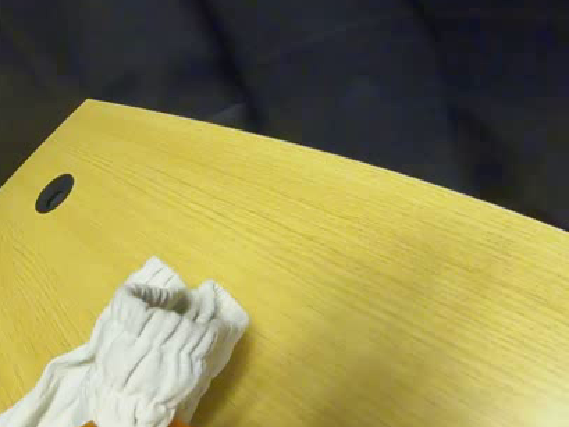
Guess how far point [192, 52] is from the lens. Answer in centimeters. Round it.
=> 58 centimeters or so.
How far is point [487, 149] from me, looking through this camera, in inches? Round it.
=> Close to 24 inches.
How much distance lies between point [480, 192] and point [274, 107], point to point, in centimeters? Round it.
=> They're about 35 centimeters apart.
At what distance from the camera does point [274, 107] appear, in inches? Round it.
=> Depth: 25 inches.
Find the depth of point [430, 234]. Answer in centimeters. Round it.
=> About 24 centimeters from the camera.
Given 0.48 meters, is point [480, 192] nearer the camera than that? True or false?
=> False.
